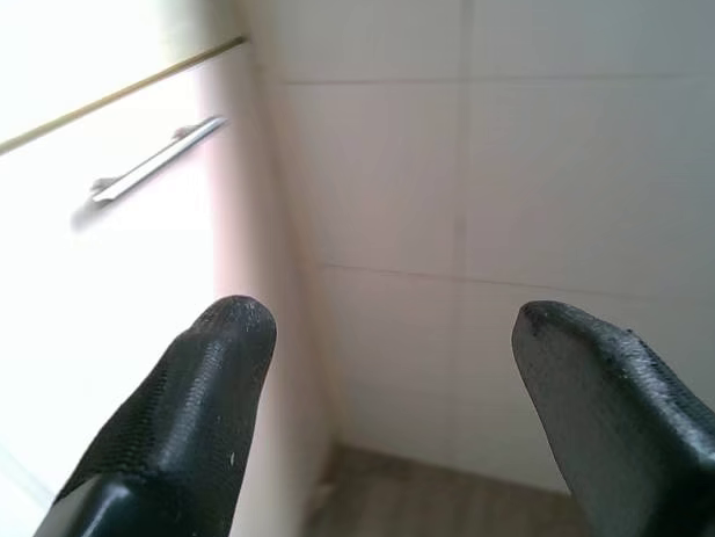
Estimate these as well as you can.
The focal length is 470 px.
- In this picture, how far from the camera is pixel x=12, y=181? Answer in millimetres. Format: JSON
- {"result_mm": 316}
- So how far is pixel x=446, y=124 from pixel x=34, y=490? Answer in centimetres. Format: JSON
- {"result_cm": 48.3}
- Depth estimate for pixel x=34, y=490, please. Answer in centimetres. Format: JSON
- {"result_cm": 34.4}
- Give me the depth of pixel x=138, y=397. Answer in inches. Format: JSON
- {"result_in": 2.6}
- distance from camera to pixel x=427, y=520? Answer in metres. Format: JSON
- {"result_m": 0.812}
